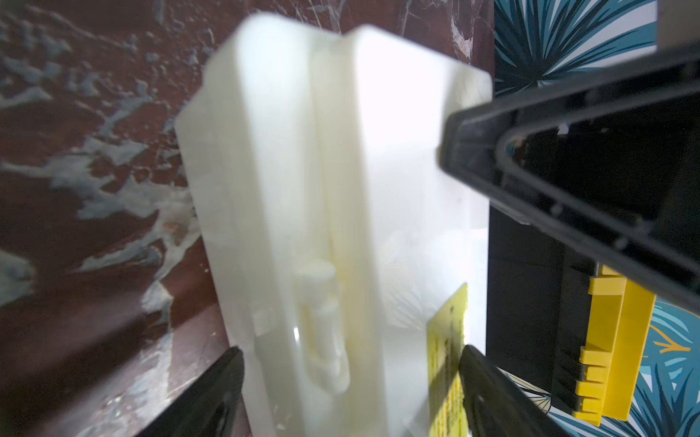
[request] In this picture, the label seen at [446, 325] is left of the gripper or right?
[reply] right
